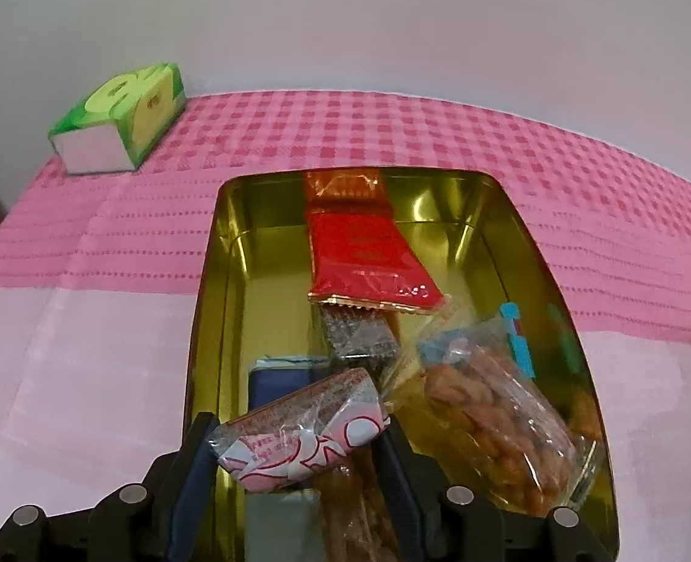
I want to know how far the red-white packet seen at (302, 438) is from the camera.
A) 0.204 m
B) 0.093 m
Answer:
B
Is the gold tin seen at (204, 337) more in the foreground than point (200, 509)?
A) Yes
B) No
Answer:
B
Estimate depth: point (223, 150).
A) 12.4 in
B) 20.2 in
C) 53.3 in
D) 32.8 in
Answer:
A
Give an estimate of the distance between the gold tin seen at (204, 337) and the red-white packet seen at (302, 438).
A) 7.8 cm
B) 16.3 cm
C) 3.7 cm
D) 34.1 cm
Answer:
A
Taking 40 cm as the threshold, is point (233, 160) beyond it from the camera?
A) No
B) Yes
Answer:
A
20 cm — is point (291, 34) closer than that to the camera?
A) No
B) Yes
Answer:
A
